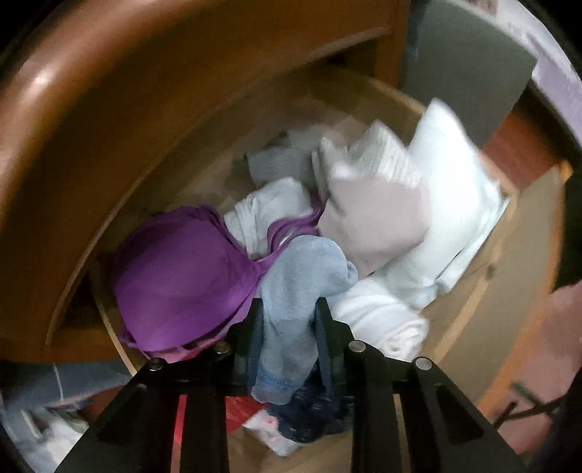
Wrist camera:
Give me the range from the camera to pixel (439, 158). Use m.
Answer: 0.127m
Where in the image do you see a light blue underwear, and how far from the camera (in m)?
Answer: (306, 277), 0.116m
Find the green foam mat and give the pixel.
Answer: not visible
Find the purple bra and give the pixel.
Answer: (182, 277)
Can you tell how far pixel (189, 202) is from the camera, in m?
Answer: 0.221m
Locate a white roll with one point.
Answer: (386, 320)
